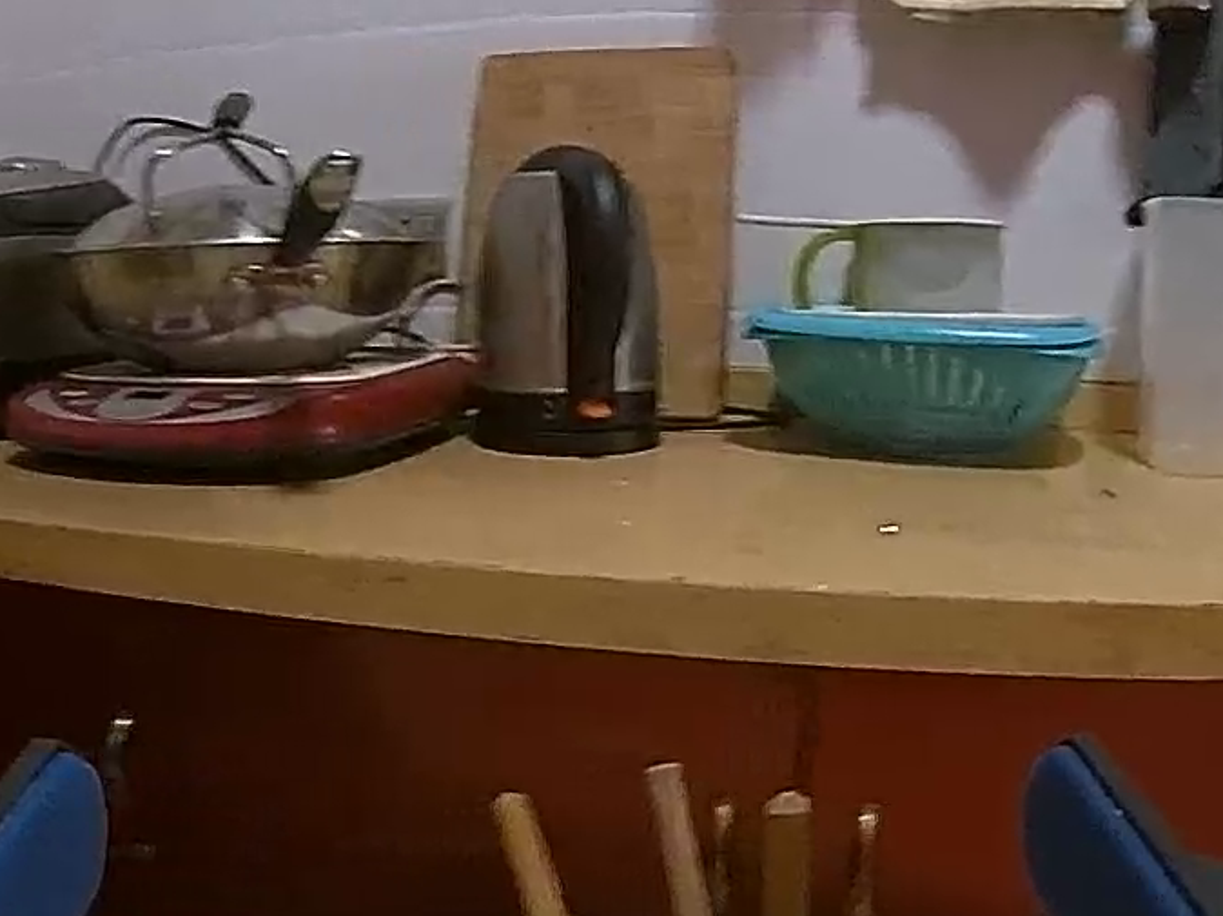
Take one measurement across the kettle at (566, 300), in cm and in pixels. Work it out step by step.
Actual span: about 14.0 cm
Opposite edges: (474, 300), (655, 300)
Apparent span = 655 - 474 = 181 px
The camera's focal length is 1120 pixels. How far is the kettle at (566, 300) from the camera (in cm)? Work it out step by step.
Distance = focal length * actual span / apparent span = 1120 * 14.0 / 181 = 86.6 cm
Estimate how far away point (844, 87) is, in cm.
101.6
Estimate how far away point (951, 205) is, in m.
1.01
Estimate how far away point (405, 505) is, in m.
0.68
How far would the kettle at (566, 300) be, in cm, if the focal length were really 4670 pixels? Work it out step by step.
Distance = focal length * actual span / apparent span = 4670 * 14.0 / 181 = 361.2 cm
